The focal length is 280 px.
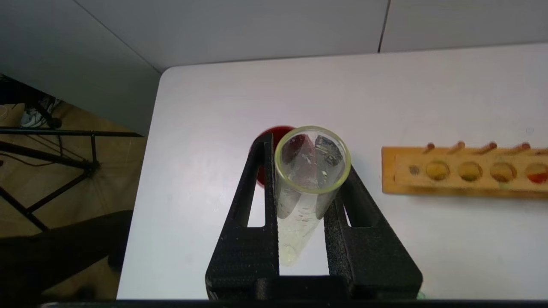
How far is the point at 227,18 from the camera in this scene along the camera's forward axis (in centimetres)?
38.8

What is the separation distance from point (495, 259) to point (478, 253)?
18 mm

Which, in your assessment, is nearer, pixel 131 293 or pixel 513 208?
pixel 513 208

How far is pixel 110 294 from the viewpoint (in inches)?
49.12

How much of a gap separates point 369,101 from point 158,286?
0.430 meters

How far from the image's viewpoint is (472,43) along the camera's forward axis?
1.295 feet

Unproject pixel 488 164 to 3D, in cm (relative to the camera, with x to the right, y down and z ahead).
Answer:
(22.2, 1.2, 28.0)

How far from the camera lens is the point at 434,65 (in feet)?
1.345

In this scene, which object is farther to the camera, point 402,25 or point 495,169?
point 402,25

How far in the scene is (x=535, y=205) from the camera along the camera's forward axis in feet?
1.100

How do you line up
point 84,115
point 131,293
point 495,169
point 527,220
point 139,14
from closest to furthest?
point 495,169, point 527,220, point 139,14, point 131,293, point 84,115

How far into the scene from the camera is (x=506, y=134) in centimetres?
36.3

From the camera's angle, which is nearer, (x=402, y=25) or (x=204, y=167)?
(x=402, y=25)

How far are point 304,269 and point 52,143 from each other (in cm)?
178.9

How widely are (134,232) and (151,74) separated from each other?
1.040ft

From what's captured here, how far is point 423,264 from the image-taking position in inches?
13.64

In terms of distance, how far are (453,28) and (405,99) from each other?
107 millimetres

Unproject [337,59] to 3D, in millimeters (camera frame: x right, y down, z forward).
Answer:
(108, -151, 450)

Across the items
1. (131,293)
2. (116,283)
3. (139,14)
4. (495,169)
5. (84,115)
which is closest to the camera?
(495,169)

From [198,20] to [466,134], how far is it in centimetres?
40.9

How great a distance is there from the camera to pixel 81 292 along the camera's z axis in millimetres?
1288

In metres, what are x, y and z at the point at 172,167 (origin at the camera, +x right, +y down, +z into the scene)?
(-0.168, 0.026, 0.471)

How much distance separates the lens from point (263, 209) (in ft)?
1.346
